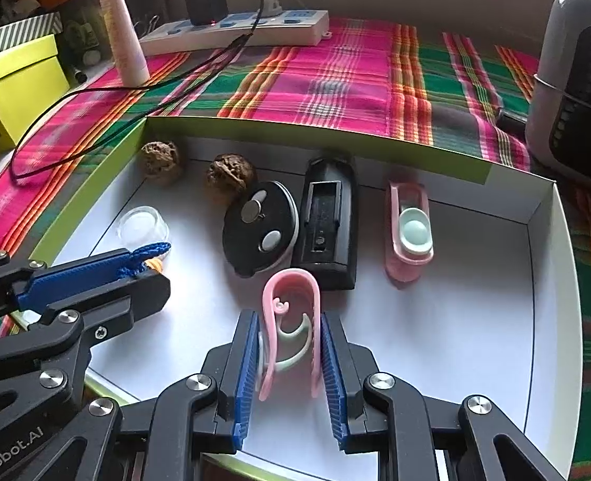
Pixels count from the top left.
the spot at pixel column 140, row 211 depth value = 153 millimetres
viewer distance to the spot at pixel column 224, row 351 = 92 millimetres
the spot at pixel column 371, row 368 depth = 86 millimetres
